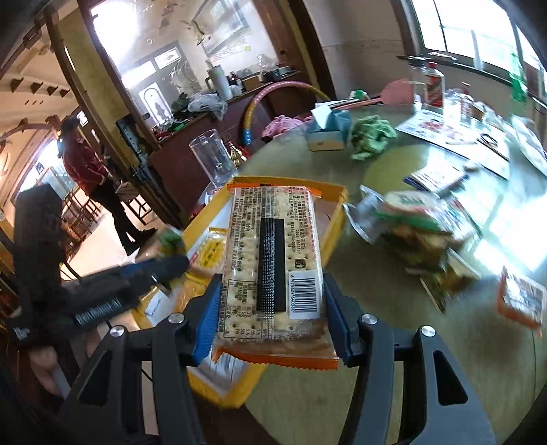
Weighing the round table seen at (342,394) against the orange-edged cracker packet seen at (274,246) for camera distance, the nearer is the orange-edged cracker packet.
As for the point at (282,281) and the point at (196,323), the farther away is the point at (282,281).
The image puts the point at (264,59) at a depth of 115.6cm.
